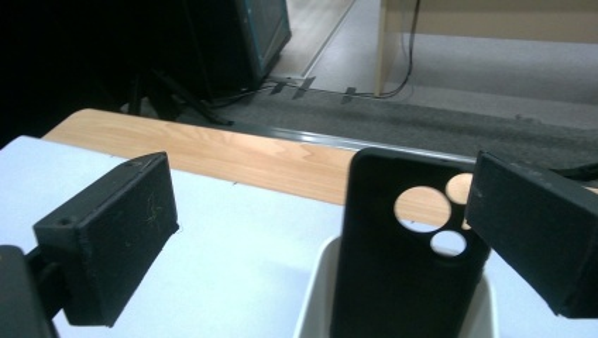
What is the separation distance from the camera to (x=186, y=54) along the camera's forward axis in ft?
4.215

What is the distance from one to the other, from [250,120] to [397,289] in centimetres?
140.9

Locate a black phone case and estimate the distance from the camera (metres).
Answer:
(405,275), 0.177 metres

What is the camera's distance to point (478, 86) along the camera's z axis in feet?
4.815

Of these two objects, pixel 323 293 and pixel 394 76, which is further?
pixel 394 76

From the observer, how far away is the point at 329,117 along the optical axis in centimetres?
145.7

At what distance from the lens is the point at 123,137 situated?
1.609 feet

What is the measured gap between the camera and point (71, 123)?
1.751ft

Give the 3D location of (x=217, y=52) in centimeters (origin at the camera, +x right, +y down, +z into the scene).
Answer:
(-37.2, -53.6, 141.1)

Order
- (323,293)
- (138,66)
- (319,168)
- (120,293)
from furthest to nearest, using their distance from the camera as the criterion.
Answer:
1. (138,66)
2. (319,168)
3. (323,293)
4. (120,293)

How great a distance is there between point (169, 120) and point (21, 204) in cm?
123.1

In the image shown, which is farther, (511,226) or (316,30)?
(316,30)

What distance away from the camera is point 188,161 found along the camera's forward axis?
43.1 centimetres

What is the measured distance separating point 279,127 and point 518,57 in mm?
1297

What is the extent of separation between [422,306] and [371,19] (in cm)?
227.8

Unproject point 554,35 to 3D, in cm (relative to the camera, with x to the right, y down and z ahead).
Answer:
(89.2, -46.3, 106.0)

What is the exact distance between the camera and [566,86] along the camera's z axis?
1381mm

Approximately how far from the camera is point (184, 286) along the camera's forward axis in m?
0.286
